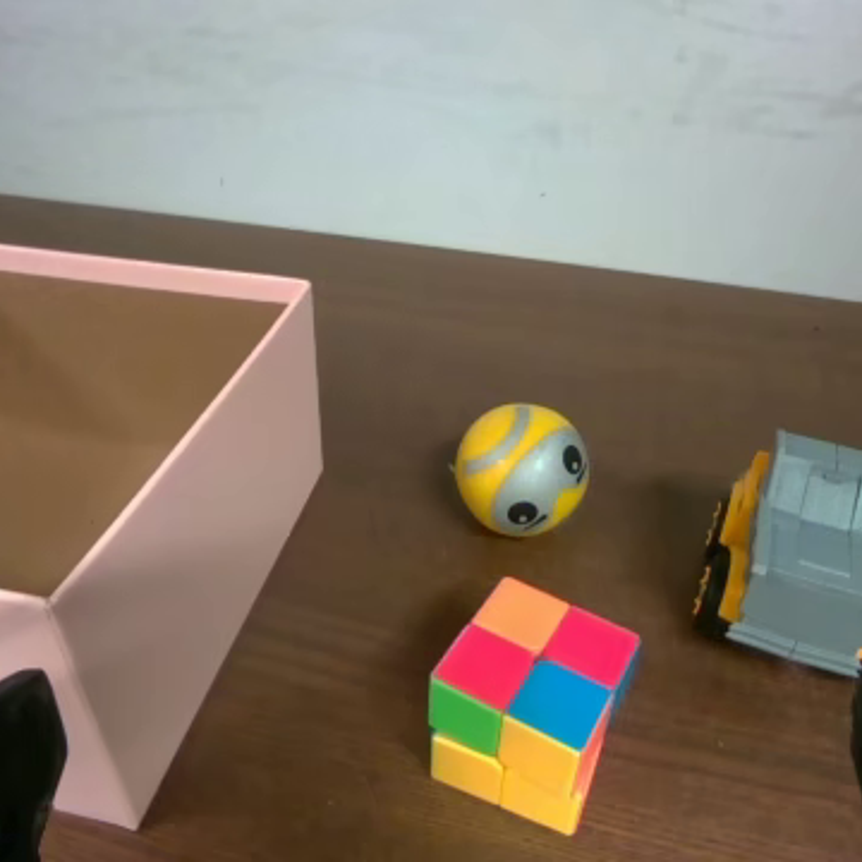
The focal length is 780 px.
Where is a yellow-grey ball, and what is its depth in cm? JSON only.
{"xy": [520, 468], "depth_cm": 32.1}
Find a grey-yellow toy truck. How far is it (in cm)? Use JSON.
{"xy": [808, 551], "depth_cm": 26.5}
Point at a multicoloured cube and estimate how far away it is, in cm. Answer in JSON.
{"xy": [537, 702], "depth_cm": 22.7}
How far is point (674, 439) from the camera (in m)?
0.422
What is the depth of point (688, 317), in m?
0.542
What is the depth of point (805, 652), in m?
0.269
